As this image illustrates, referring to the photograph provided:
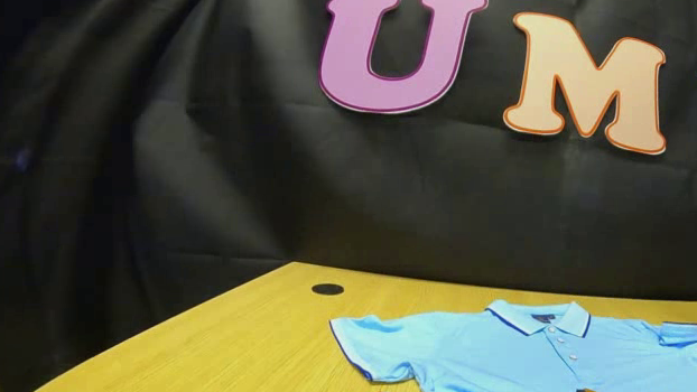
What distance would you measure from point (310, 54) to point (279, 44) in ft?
0.28

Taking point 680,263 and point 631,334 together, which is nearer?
point 631,334

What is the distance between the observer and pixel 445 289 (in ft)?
1.91

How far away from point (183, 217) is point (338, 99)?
0.43 metres

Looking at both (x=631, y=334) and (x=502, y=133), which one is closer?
(x=631, y=334)

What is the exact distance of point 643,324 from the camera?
1.169 feet

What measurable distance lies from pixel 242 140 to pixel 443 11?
0.48m

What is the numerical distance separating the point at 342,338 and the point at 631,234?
547 millimetres

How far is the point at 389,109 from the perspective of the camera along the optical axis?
2.082 feet

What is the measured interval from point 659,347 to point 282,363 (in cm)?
45.6

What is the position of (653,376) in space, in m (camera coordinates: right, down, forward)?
(0.299, 0.211, 0.221)

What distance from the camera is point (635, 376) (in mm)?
232

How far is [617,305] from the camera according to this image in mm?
468

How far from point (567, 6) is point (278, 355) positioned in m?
0.83

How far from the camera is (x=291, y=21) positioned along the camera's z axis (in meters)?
0.69

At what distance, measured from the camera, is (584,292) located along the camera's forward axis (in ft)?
1.73

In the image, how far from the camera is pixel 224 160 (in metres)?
0.72

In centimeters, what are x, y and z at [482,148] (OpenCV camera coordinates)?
(22.6, -9.9, 58.9)

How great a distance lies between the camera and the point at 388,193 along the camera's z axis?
637 mm

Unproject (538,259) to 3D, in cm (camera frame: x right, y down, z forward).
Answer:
(33.1, 12.4, 55.6)
